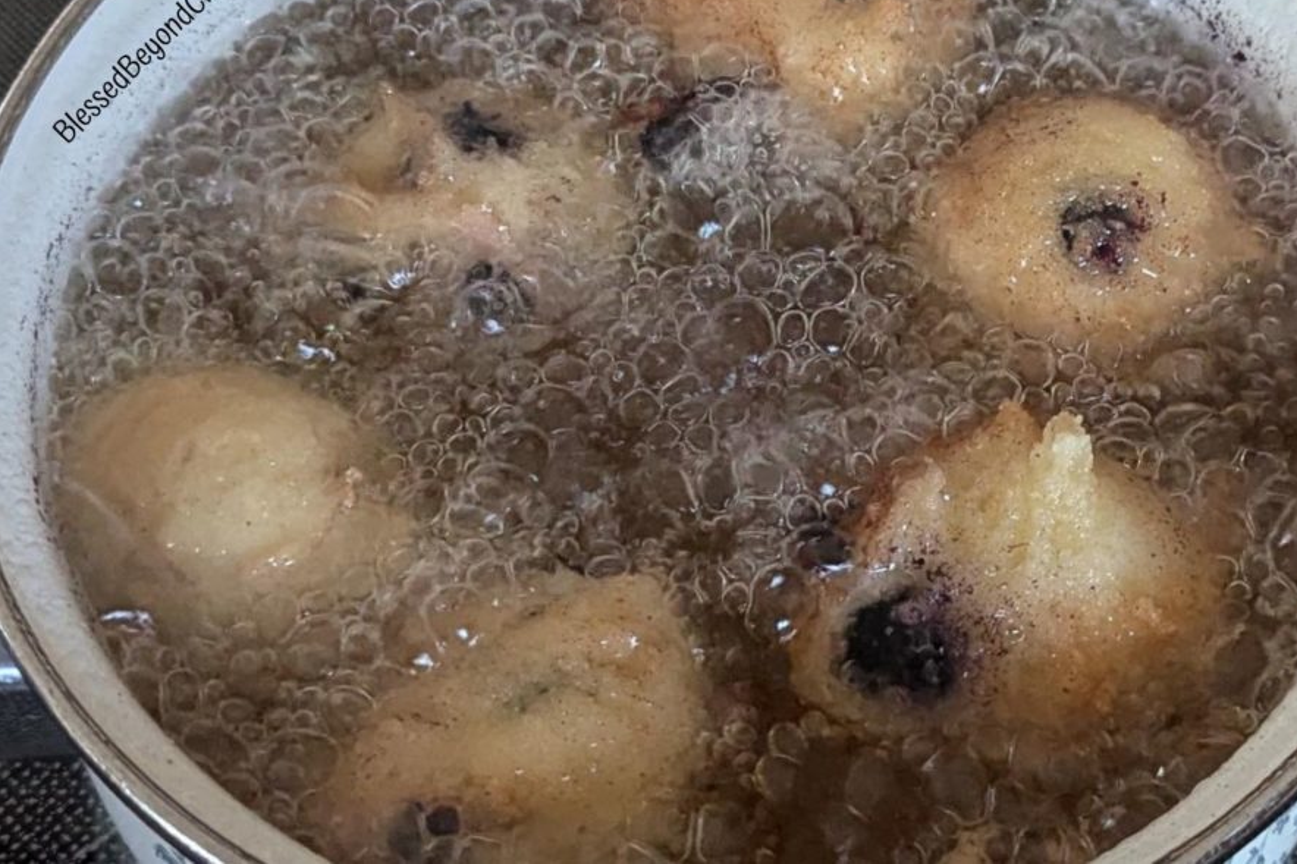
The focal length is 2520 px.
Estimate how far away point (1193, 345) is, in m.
0.341
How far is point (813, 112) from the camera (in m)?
0.366
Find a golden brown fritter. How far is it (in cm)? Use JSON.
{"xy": [1011, 591], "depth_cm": 31.7}
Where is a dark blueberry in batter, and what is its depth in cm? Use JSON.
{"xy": [901, 646], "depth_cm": 31.5}
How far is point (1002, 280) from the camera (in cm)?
34.4
